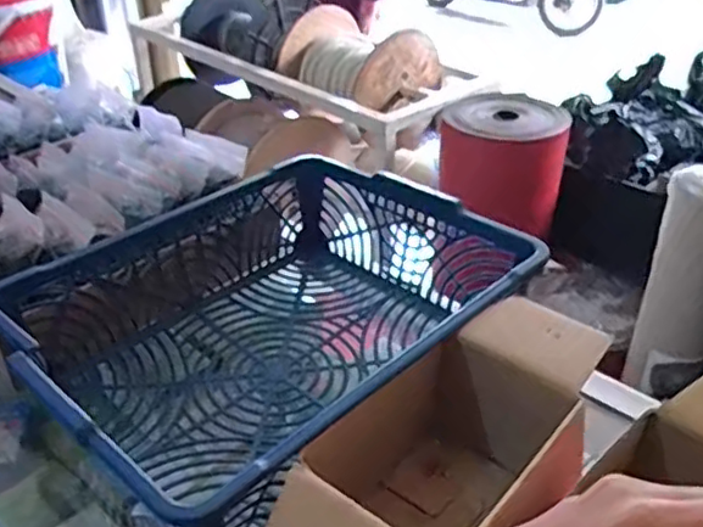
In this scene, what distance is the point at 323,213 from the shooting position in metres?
0.601

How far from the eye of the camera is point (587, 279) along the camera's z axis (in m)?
1.609

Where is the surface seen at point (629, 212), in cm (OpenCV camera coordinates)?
(61.0, -11.4, 163.0)

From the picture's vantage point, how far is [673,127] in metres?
1.725

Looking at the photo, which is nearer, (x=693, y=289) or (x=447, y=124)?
(x=693, y=289)

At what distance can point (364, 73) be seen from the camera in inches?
62.28

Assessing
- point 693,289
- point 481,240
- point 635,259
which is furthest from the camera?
point 635,259

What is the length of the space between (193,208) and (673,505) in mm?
383

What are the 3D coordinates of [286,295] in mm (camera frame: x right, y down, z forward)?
(-52, 25, 567)

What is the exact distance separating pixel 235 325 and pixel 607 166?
128.3 cm

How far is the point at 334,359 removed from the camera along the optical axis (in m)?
0.502

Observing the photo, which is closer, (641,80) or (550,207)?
(550,207)

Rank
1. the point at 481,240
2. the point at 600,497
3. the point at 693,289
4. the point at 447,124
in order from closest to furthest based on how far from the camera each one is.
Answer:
the point at 600,497 → the point at 481,240 → the point at 693,289 → the point at 447,124

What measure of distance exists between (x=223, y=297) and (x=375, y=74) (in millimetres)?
1150

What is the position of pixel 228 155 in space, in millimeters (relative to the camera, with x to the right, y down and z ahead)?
(-109, -95, 625)

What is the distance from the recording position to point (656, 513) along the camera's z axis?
0.227 m

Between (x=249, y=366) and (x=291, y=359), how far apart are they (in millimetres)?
30

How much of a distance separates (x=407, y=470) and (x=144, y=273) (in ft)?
0.769

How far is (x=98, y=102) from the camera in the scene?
0.761 metres

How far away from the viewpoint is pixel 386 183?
55.0 centimetres

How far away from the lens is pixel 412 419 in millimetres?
421

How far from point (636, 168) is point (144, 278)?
134.6 centimetres

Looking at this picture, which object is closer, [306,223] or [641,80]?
[306,223]
